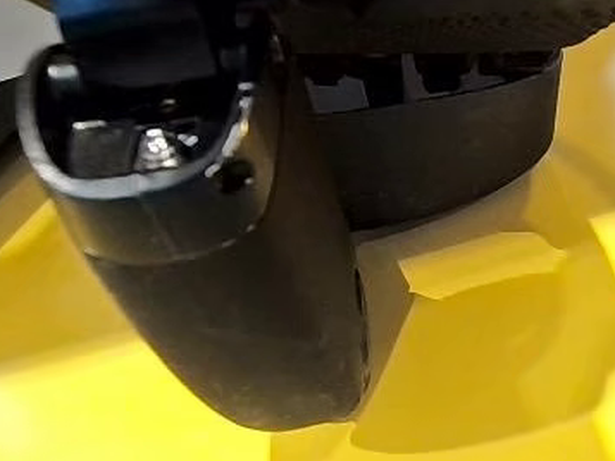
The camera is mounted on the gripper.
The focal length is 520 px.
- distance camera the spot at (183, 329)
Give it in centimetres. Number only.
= 6.5
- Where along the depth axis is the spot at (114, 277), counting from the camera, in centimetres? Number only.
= 6.1
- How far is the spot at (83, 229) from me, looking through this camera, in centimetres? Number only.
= 5.7
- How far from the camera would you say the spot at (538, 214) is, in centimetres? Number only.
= 13.3
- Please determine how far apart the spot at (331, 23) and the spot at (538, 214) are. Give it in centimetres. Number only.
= 9.4
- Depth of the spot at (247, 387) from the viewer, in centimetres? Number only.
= 7.3
